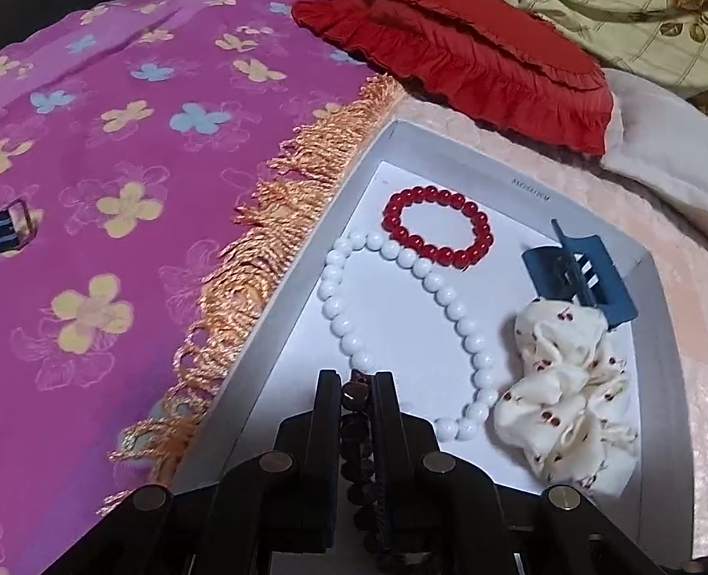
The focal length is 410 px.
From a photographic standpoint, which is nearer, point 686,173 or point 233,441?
point 233,441

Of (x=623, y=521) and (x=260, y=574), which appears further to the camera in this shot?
(x=623, y=521)

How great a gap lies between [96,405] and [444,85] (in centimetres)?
33.7

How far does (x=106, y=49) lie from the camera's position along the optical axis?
0.919 ft

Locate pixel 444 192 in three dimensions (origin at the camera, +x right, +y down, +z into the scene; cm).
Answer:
(5.5, -5.7, 23.8)

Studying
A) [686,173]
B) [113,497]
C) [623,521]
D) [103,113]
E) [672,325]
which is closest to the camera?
[113,497]

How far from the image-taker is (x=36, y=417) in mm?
119

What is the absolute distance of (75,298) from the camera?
0.502 feet

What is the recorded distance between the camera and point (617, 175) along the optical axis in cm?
36.2

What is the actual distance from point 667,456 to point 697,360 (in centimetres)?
13.9

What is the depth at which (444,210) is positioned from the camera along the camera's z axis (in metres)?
0.235

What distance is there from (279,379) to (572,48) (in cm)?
45.6

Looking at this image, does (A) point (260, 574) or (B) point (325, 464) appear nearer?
(A) point (260, 574)

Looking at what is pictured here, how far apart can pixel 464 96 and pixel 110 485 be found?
1.201ft

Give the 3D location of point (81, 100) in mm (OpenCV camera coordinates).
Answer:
(-206, -142, 235)

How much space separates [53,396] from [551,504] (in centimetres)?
17.1

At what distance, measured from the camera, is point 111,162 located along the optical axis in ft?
0.673

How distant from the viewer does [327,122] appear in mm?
277

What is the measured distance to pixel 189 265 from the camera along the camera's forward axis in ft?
0.590

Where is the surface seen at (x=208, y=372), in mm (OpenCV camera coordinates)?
(-58, 34, 152)

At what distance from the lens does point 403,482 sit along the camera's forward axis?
77 millimetres

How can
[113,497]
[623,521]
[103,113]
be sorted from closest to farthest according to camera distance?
1. [113,497]
2. [623,521]
3. [103,113]

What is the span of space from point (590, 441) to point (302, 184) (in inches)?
7.70
